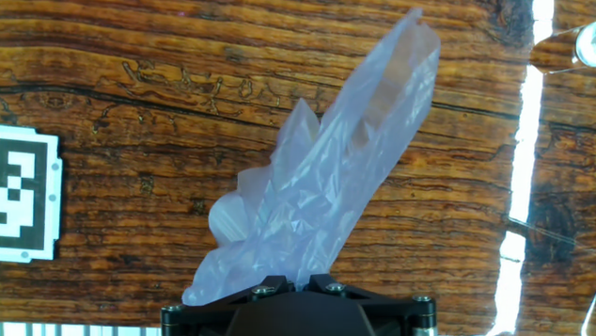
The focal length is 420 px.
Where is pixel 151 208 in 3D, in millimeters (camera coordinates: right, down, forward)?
(-210, 58, 614)

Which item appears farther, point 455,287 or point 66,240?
point 455,287

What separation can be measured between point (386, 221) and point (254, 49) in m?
0.319

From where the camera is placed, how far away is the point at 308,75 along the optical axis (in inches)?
24.04

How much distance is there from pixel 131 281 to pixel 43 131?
24.4 centimetres

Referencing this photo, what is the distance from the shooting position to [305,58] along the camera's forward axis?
60.8 cm

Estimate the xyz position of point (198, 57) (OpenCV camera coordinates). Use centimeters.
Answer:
(-13.8, -15.3, 59.7)

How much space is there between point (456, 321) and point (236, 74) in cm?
50.9

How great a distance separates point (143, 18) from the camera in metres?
0.585

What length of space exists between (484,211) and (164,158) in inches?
19.18

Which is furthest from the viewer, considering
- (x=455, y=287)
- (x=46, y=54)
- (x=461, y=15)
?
(x=455, y=287)

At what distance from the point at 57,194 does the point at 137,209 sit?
10.8cm

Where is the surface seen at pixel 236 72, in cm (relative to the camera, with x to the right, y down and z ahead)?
(-8.7, -13.5, 60.2)

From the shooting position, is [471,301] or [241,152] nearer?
[241,152]

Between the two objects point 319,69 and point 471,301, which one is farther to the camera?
point 471,301

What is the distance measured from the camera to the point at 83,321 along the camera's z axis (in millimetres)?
625

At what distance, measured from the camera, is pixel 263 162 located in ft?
2.023

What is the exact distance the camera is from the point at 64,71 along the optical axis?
585 millimetres

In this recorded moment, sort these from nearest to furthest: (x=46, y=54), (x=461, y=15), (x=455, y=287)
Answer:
(x=46, y=54) < (x=461, y=15) < (x=455, y=287)

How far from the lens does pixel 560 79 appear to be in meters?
0.640

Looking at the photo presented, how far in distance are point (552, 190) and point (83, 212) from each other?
702 mm

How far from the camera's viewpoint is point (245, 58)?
0.601 metres

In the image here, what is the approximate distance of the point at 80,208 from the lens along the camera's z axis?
0.605 m
